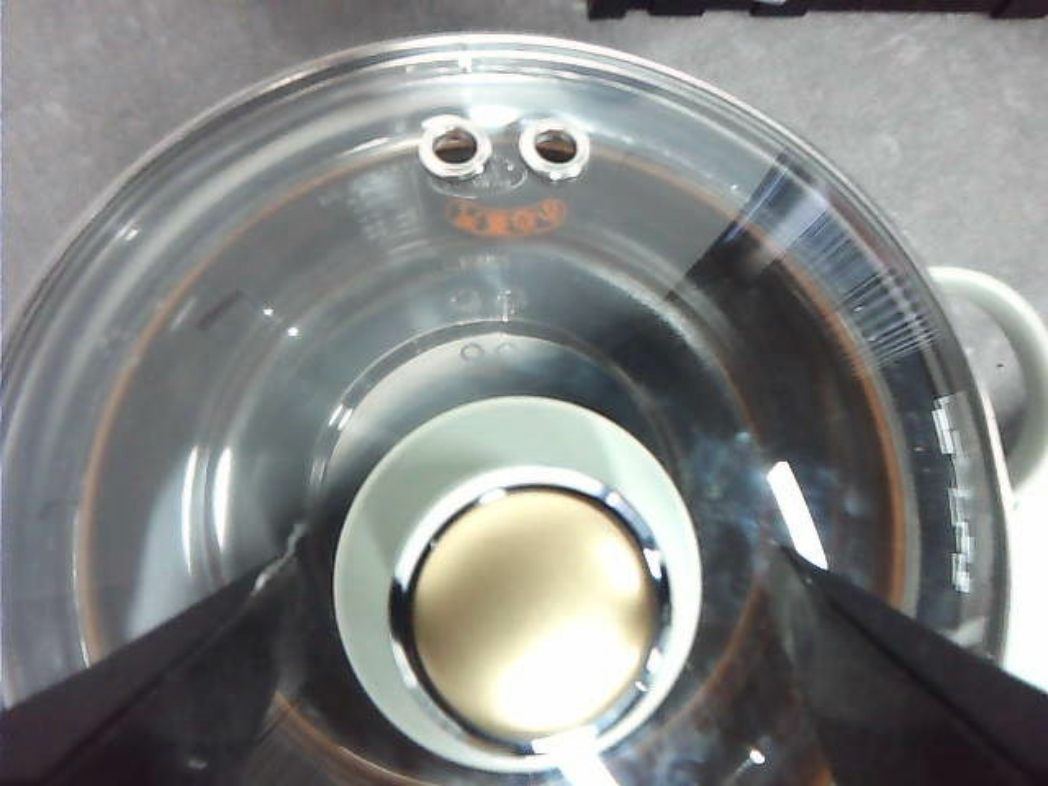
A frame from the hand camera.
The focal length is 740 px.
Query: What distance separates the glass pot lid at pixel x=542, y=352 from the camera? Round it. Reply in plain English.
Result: Roughly 0.27m.
